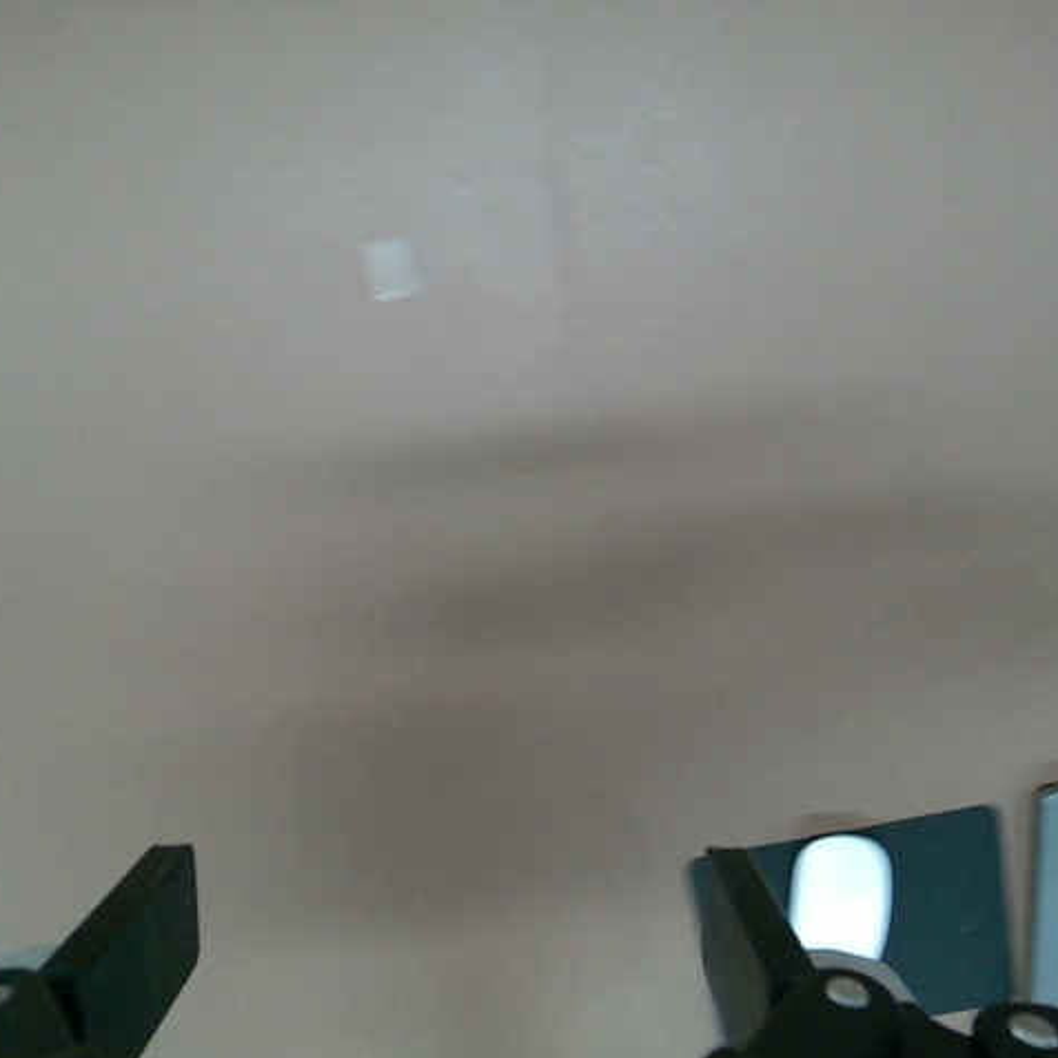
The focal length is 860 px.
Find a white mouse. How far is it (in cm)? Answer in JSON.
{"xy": [841, 886], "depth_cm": 55.5}
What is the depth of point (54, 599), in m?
0.534
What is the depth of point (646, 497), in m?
0.504
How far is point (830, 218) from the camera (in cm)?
45.8
